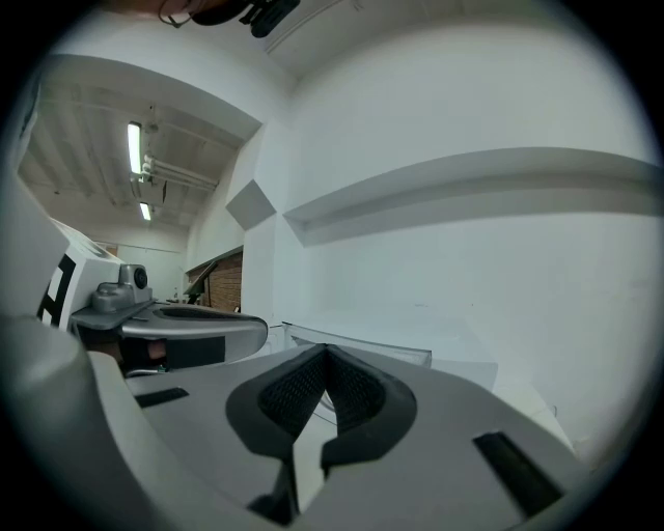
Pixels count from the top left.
Question: How far apart are the spot at pixel [346, 304] and the spot at pixel [285, 264] in real space, point to point (m)?
Answer: approx 0.352m

Question: ok so the spot at pixel [195, 191] and the spot at pixel [346, 304], which one is further away from the camera in this shot
Answer: The spot at pixel [195, 191] is the more distant one.

Question: Is it more than 1m from the camera to the spot at pixel [378, 248]?
Answer: Nope

Question: Looking at this photo, what's the depth of the spot at pixel [285, 264] (m)?
Answer: The camera is 0.765m from the spot at pixel [285, 264].

Question: Now determine: the spot at pixel [261, 194] or the spot at pixel [439, 361], which is farther from the camera?
Answer: The spot at pixel [261, 194].

Question: Checking: how far is the spot at pixel [458, 215] from my camera right now (m)?
Answer: I'd say 0.450m.

Question: I'm wondering how far the spot at pixel [439, 361] is from the spot at pixel [261, 194]. Report lengths in m.
Answer: 0.866m

